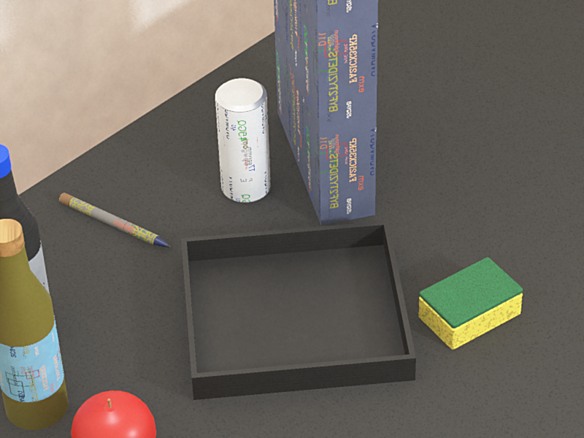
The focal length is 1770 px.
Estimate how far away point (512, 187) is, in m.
1.90
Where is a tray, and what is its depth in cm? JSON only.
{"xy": [296, 310], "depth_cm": 176.9}
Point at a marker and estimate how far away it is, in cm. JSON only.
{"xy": [112, 220], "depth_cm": 186.1}
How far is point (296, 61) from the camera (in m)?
1.83
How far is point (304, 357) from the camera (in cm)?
172.3
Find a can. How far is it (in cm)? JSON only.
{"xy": [243, 140], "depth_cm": 182.6}
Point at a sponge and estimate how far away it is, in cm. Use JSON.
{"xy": [470, 303], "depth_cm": 172.5}
